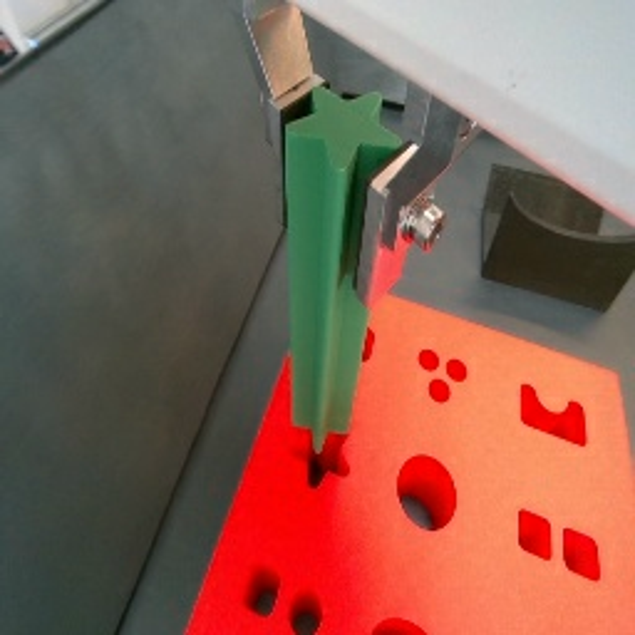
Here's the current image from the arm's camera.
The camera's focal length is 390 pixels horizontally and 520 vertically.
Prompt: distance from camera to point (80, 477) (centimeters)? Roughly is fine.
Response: about 24 cm

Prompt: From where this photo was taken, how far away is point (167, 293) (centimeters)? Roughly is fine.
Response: about 30 cm

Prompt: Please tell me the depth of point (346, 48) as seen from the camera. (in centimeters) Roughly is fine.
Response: about 56 cm

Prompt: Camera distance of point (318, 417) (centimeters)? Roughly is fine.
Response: about 19 cm

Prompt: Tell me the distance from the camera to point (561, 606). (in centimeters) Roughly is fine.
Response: about 21 cm

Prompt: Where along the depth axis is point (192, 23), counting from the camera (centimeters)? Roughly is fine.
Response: about 37 cm

